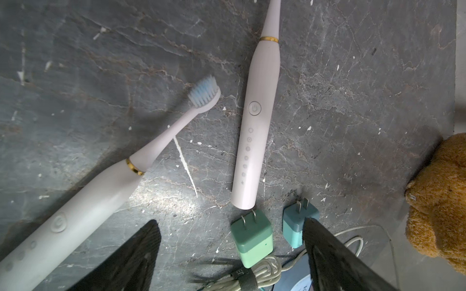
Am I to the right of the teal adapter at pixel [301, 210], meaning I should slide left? no
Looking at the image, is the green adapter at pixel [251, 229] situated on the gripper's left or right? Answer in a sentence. With the gripper as reference, the green adapter at pixel [251, 229] sits to the right.
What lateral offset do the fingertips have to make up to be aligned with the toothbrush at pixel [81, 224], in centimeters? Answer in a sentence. Seen from the wrist camera, the toothbrush at pixel [81, 224] is offset from the fingertips by 9.1 centimeters left.
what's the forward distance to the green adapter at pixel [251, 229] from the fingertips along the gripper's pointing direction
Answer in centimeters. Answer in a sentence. The forward offset of the green adapter at pixel [251, 229] from the gripper's fingertips along the gripper's pointing direction is 5.1 centimeters.
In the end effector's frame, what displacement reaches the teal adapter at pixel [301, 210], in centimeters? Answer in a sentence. In gripper coordinates, the offset from the fingertips to the teal adapter at pixel [301, 210] is 9.0 centimeters right, 8.5 centimeters down and 8.7 centimeters forward.
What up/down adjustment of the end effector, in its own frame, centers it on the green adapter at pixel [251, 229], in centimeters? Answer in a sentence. The up/down offset of the green adapter at pixel [251, 229] from the tool axis, in the gripper's own frame, is 7.0 centimeters down.
